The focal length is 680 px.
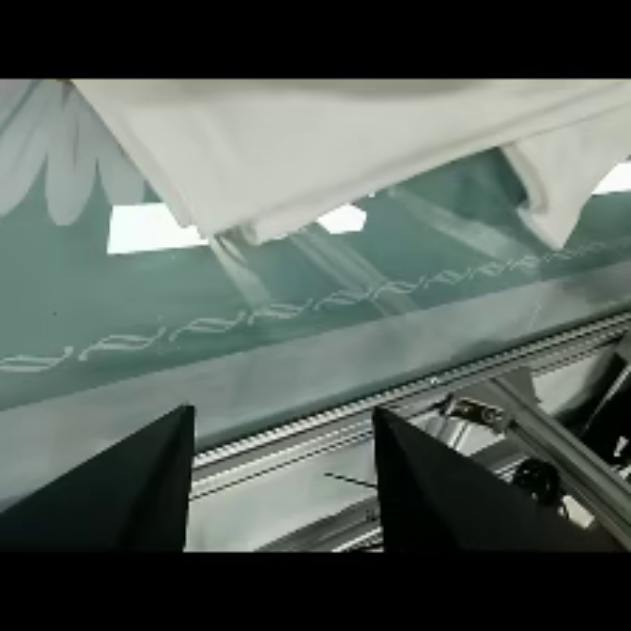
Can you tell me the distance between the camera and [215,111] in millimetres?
215

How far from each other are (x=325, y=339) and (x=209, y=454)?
76 mm

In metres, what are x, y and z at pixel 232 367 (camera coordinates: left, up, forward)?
(0.027, -0.018, 0.292)

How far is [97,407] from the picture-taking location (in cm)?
25.8

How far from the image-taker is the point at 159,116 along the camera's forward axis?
20.5 cm

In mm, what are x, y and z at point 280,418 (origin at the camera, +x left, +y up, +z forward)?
(7, -46, 338)

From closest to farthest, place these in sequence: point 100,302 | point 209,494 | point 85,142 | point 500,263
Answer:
point 85,142, point 100,302, point 209,494, point 500,263

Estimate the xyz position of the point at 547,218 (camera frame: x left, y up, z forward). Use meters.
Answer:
(-0.130, 0.056, 0.347)

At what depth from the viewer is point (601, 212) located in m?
0.409

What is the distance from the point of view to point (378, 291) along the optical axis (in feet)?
1.058

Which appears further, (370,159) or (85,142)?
(370,159)

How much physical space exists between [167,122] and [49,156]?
0.122 ft

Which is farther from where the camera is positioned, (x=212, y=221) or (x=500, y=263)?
(x=500, y=263)

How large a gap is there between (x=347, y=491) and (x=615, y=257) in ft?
0.789

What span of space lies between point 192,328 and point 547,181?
0.630ft

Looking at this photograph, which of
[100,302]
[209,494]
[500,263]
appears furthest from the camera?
[500,263]

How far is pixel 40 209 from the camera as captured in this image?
199mm

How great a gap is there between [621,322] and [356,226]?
0.321 meters

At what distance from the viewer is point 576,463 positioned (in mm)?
384

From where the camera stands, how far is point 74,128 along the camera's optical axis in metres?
0.192

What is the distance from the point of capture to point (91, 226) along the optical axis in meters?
0.213

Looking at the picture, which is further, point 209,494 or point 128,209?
point 209,494

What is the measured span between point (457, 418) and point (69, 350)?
25.3 centimetres
